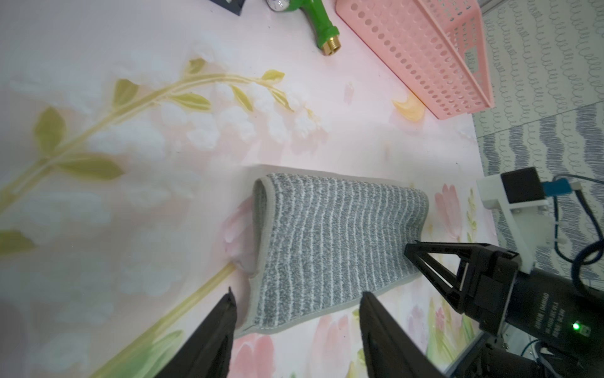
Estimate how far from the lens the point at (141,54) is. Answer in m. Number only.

0.156

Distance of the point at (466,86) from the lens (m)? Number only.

0.356

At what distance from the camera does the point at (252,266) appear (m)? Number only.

0.176

